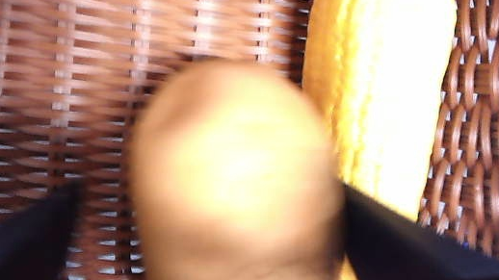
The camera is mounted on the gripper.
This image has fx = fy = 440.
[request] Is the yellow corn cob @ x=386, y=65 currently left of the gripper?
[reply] nope
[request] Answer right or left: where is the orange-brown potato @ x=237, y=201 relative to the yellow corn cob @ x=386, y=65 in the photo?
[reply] left
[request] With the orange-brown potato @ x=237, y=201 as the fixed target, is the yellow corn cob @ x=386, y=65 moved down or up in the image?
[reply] down
